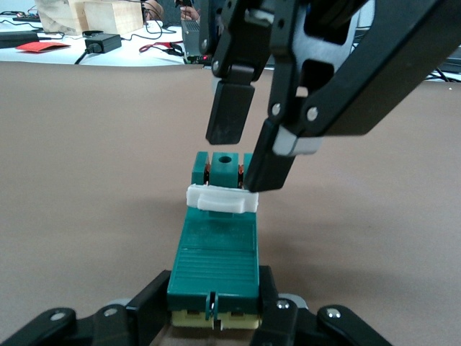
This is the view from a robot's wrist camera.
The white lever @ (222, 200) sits 2.2 inches from the gripper's fingertips.
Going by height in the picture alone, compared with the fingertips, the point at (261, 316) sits lower.
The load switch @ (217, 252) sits 1.3 inches from the gripper's fingertips.
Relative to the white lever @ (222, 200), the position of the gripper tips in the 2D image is lower.
